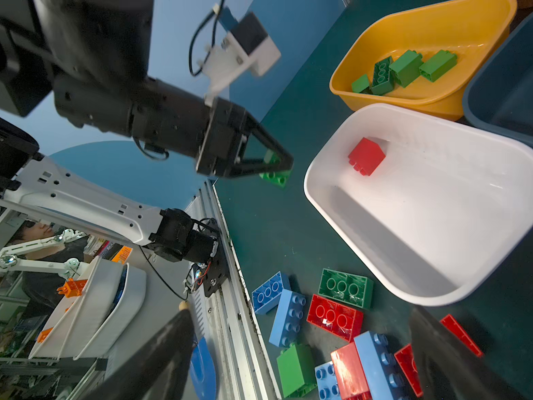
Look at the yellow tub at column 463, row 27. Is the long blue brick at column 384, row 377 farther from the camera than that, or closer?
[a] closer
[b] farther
[a]

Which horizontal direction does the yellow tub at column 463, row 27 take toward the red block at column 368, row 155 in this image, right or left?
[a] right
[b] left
[b]

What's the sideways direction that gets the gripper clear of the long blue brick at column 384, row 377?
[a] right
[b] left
[b]

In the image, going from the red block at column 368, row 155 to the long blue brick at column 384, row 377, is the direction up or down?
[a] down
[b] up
[a]

